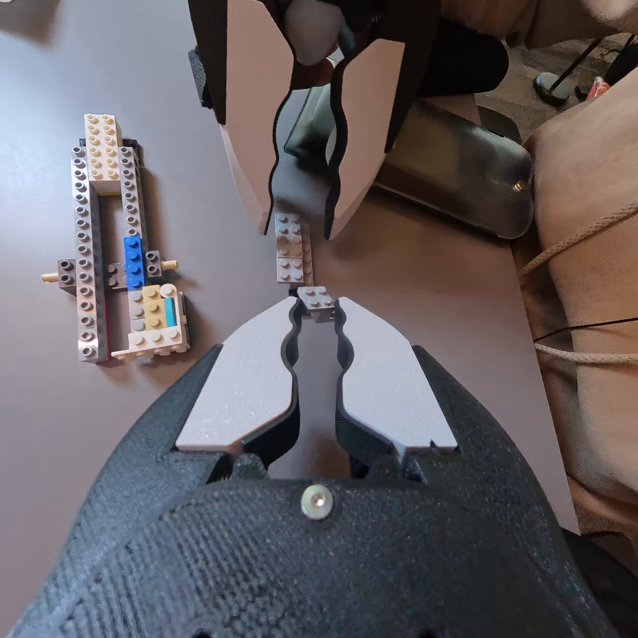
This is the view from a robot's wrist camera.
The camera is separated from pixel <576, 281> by 7.2 inches.
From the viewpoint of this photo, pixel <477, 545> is 1.8 inches away.
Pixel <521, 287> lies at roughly 9.1 inches from the camera.
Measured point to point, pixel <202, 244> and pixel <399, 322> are 5.6 inches apart.
